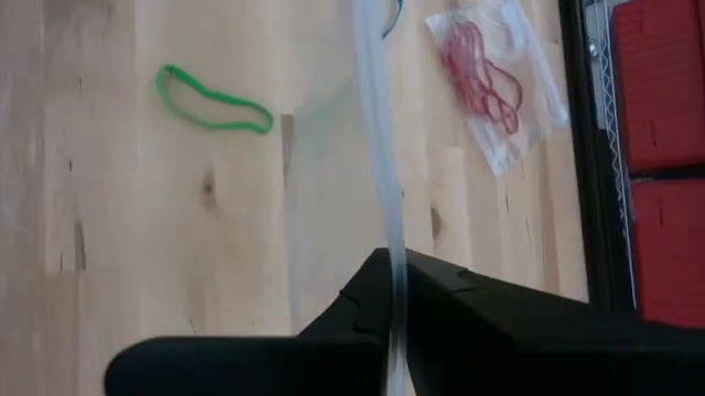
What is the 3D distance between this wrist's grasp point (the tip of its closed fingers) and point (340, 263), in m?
0.16

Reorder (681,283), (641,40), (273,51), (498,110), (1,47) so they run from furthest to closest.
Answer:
(641,40), (681,283), (498,110), (273,51), (1,47)

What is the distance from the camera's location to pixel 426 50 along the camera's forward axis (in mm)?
328

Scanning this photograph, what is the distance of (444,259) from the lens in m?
0.32

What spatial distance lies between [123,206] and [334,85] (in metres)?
0.17

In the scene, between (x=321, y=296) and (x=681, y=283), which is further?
(x=681, y=283)

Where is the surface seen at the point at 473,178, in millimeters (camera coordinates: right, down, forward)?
(114, -21, 342)

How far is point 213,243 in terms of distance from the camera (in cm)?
22.8

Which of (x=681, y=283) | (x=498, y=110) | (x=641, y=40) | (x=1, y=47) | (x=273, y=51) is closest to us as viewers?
(x=1, y=47)

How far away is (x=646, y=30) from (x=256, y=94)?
4.473 ft

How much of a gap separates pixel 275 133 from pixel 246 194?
49 millimetres

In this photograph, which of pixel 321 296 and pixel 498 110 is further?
pixel 498 110

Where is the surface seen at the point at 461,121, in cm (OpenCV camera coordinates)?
(10.2, -7.6, 34.1)

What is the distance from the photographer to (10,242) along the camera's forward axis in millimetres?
183

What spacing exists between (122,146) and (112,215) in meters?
0.04

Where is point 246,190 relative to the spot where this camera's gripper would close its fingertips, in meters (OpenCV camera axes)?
(-0.083, -0.025, 0.132)

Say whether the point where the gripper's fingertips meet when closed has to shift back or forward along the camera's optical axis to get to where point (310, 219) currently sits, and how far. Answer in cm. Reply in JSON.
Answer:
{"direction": "forward", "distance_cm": 15.2}

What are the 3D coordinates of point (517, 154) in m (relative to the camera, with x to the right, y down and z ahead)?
(0.172, -0.049, 0.375)

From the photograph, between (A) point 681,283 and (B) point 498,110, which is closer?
(B) point 498,110

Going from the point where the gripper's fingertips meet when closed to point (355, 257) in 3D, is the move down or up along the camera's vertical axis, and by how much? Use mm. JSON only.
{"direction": "down", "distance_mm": 26}

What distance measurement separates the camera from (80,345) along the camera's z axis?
19.2 centimetres

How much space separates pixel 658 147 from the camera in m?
1.06

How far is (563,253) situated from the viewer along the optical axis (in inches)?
15.79

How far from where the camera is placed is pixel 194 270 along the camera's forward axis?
0.22 m

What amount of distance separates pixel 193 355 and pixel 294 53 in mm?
266

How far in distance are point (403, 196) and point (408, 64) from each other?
0.12 meters

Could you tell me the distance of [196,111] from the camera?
0.23 meters
